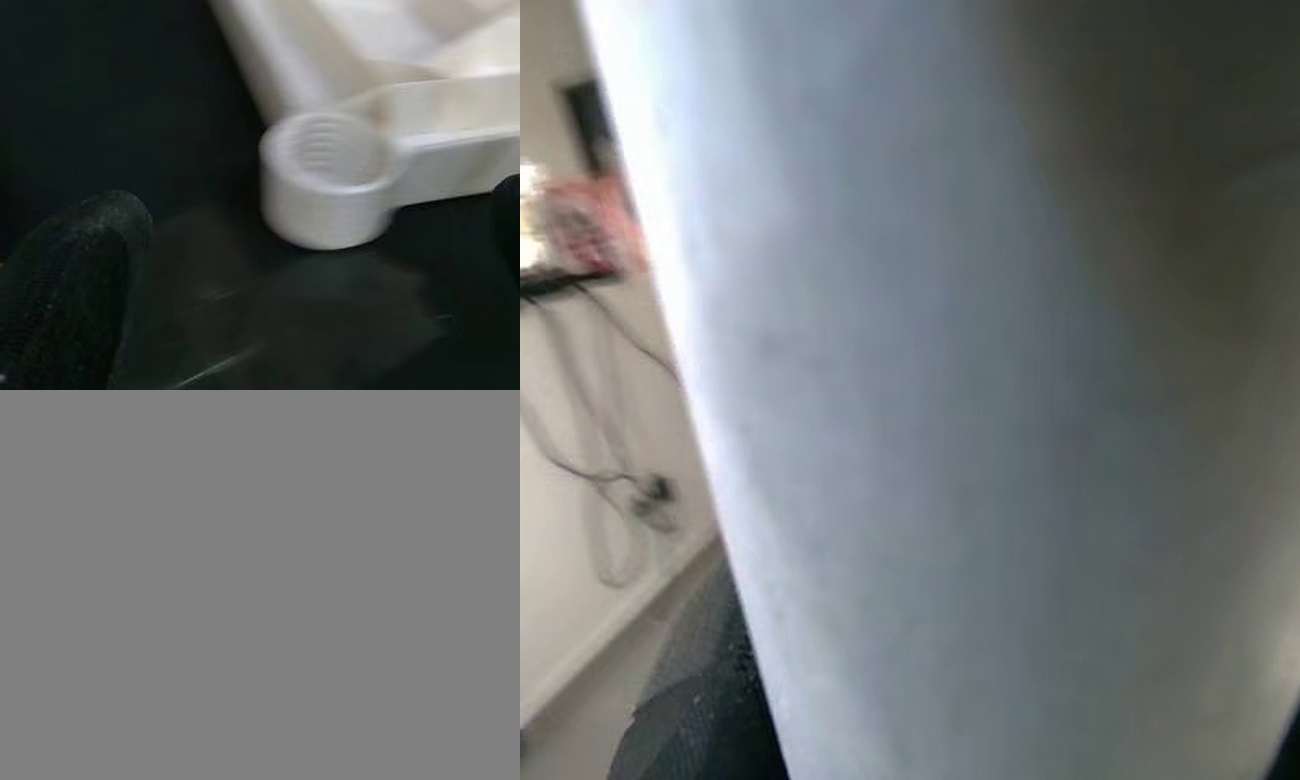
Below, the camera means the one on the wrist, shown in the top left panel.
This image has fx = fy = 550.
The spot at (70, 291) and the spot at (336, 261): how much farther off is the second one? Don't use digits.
Nineteen centimetres
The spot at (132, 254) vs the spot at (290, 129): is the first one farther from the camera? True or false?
False
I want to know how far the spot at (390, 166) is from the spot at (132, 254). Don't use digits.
Seventeen centimetres
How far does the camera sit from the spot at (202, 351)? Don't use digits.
Twenty-three centimetres
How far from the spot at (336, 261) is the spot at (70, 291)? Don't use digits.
Twenty centimetres
